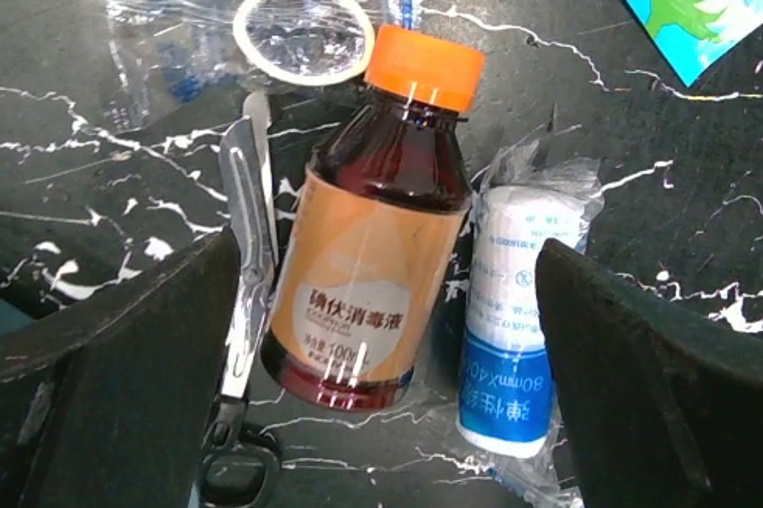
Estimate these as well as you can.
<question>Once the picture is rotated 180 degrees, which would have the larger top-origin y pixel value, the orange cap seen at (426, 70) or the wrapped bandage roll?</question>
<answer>The orange cap</answer>
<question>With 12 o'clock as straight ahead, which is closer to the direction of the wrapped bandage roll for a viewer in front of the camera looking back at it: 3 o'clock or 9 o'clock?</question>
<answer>9 o'clock</answer>
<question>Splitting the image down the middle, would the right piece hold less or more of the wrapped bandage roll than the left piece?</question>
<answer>More</answer>
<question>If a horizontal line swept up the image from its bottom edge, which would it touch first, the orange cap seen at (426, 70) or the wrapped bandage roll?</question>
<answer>The wrapped bandage roll</answer>
